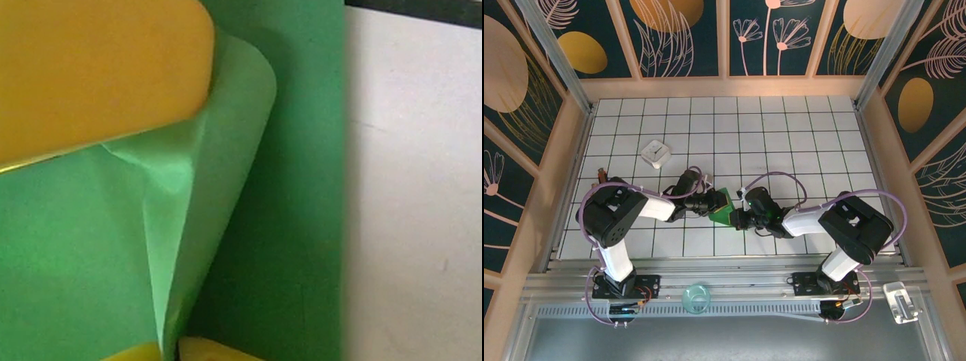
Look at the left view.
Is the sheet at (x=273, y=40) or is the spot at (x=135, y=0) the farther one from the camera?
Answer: The sheet at (x=273, y=40).
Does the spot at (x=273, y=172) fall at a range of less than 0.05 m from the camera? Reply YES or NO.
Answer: NO.
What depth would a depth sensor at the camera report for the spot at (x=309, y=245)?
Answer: About 0.089 m.
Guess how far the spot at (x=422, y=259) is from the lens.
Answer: About 0.083 m.
